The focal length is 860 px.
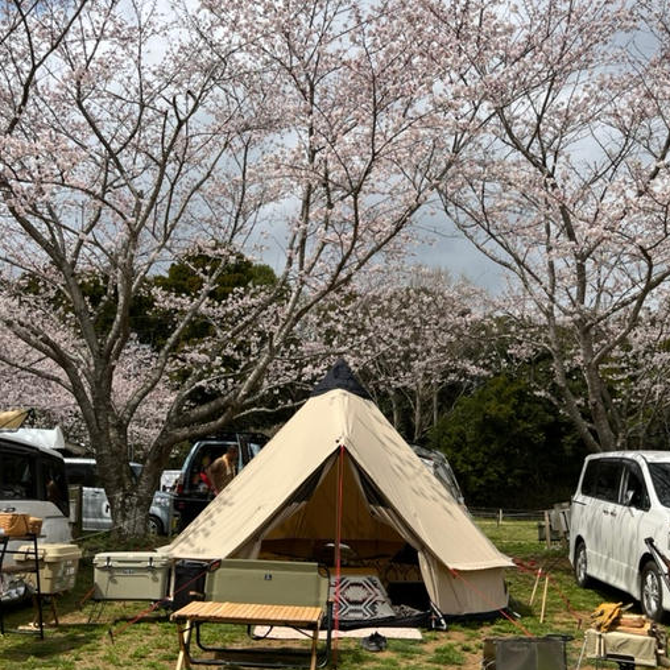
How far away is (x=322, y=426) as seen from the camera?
8208mm

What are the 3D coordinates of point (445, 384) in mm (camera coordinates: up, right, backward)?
(-1589, 3537, -27634)

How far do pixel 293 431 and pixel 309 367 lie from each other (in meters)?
6.88

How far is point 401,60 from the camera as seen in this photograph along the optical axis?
1040 cm

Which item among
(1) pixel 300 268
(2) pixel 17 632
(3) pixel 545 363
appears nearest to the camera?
(2) pixel 17 632

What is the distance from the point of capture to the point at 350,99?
11.0 metres

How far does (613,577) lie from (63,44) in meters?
9.08

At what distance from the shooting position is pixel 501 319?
2102cm

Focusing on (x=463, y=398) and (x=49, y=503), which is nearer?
(x=49, y=503)

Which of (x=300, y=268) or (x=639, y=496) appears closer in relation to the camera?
(x=639, y=496)

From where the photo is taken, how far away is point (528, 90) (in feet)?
39.3

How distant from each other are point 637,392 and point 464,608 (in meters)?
11.8

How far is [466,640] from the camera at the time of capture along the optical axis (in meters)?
7.12

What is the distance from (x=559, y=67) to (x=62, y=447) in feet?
28.1

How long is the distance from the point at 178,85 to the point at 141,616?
23.5 feet

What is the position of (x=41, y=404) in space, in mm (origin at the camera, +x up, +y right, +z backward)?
(-1480, -6260, -18486)

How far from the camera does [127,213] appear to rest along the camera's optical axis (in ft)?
42.0

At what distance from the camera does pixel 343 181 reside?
11.4m

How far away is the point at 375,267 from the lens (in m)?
14.8

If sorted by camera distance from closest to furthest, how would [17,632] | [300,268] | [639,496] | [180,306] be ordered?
[17,632], [639,496], [300,268], [180,306]

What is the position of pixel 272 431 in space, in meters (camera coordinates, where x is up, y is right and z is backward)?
(-2.44, -1.57, -21.66)

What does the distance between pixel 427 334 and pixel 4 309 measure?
39.5ft

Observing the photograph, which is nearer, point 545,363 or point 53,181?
point 53,181
